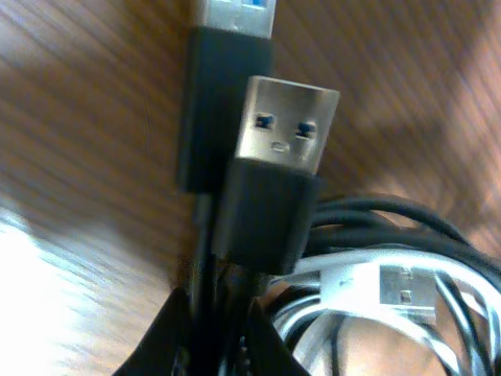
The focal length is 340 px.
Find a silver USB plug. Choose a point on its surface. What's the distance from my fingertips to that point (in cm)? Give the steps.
Where the fingertips would meet: pixel (210, 308), depth ~ 9.5 cm
Silver USB plug: pixel (288, 108), depth ~ 5.5 cm
Ahead = object depth - fingertip depth = 5.5 - 9.5 = -4.0 cm
Right of the fingertips ~ 1.3 cm
Down from the fingertips ~ -4.7 cm
Total distance = sqrt(ahead**2 + right**2 + down**2) = sqrt((-4.0)**2 + 1.3**2 + (-4.7)**2) = 6.3 cm
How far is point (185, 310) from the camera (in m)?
0.079
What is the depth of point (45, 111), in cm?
6.2
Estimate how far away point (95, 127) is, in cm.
6.6
